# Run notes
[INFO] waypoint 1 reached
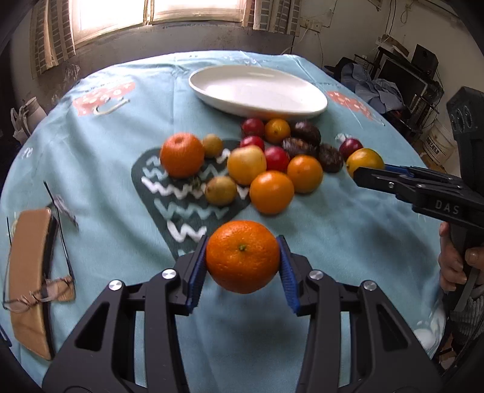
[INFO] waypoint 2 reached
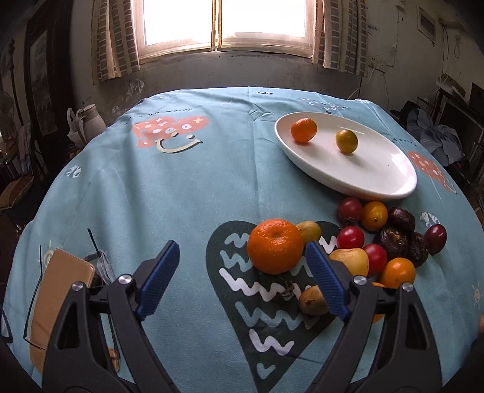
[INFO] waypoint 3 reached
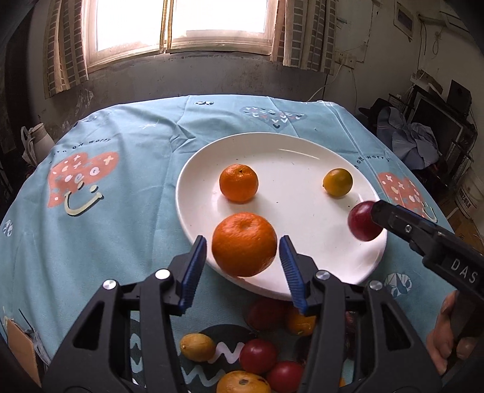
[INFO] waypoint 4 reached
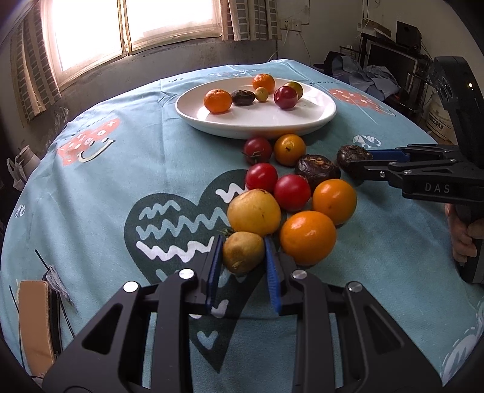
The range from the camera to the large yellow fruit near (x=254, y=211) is one hundred twenty millimetres.
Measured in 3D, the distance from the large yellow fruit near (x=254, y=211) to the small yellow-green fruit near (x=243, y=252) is twenty-eight millimetres.
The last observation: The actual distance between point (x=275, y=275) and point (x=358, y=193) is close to one hundred thirty-nine millimetres.
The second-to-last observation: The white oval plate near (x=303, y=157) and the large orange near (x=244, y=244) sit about two hundred twenty-one millimetres from each other.
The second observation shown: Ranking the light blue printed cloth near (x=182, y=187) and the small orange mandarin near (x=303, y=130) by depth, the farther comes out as the small orange mandarin.
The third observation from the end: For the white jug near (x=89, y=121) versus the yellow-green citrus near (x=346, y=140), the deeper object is the white jug.
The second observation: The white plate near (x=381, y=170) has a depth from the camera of two hundred forty-nine millimetres.
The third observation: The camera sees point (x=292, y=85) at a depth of nine hundred six millimetres.
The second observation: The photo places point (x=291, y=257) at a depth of one hundred thirty-two millimetres.
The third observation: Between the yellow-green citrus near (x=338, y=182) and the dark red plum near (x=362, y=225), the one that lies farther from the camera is the yellow-green citrus.
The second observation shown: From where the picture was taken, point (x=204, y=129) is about three hundred nine millimetres away.
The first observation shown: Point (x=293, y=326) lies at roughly one hundred nine millimetres from the camera.
